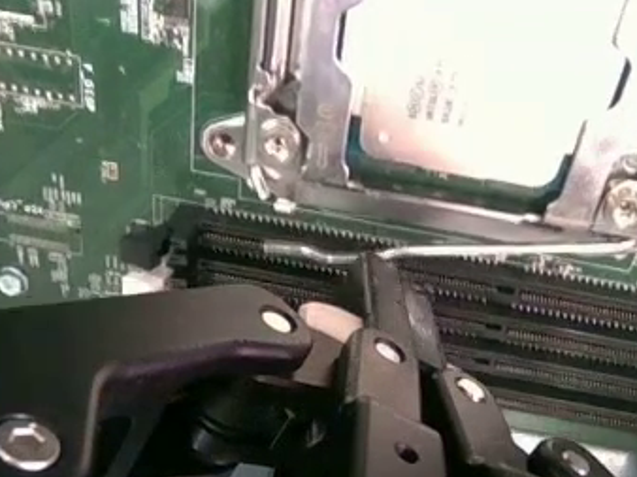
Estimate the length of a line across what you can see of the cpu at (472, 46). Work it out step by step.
True span ≈ 4.6 cm
Endpoints: (361, 26), (617, 73)
Span in pixels = sqrt((617 - 361)^2 + (73 - 26)^2) = 260 px
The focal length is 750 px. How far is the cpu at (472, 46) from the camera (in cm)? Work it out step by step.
Depth = focal length * true span / span in pixels = 750 * 4.6 / 260 = 13.3 cm
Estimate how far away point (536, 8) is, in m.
0.126
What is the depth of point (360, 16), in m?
0.132
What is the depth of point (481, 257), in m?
0.165
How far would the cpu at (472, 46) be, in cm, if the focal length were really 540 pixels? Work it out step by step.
Depth = focal length * true span / span in pixels = 540 * 4.6 / 260 = 9.6 cm
